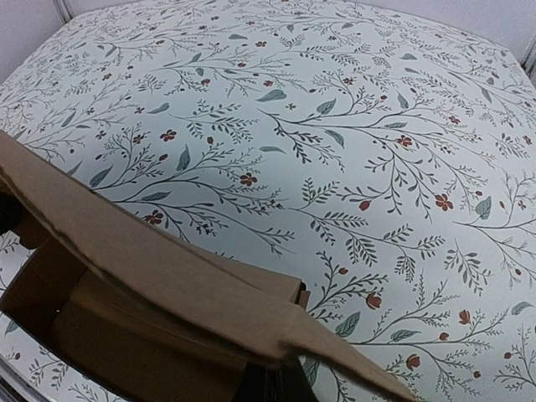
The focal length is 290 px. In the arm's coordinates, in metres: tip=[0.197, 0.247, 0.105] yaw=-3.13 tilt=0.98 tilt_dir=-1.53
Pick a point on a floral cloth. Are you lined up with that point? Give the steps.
Floral cloth: pixel (336, 144)
Spot straight below the gripper: (280, 350)
Offset right in the picture ≈ 0.061 m
Offset up in the picture ≈ 0.177 m
Picture right, in the arm's axes = (cos(yaw), sin(yaw)) = (cos(-3.13), sin(-3.13)) = (-1.000, -0.012)
Picture up, in the arm's axes = (-sin(yaw), cos(yaw)) = (0.012, -1.000)
Move = offset right * picture right + offset up * picture up = 0.061 * (-1.000, -0.012) + 0.177 * (0.012, -1.000) = (-0.059, -0.178) m
Goal = tip + move = (0.197, 0.247) + (-0.059, -0.178) = (0.138, 0.069) m
Distance to move = sqrt((-0.059)^2 + (-0.178)^2) = 0.188 m
Lined up (within 0.02 m)? 0.188 >= 0.02, so no
